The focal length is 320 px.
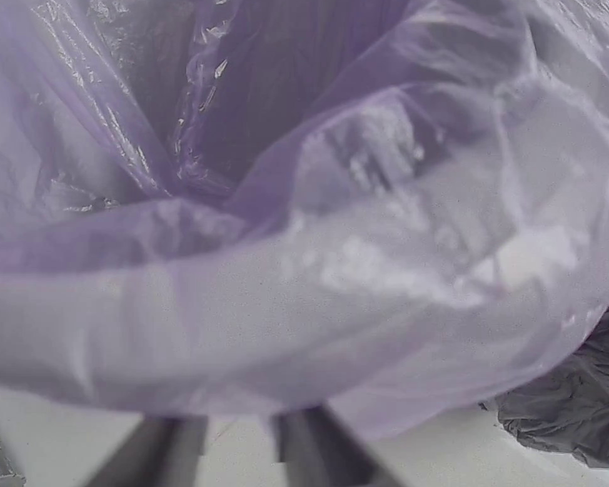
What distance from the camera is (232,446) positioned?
8.47 inches

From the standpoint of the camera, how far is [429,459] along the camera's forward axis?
0.723ft

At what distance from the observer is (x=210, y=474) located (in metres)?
0.204

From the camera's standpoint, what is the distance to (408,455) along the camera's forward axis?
0.726 feet
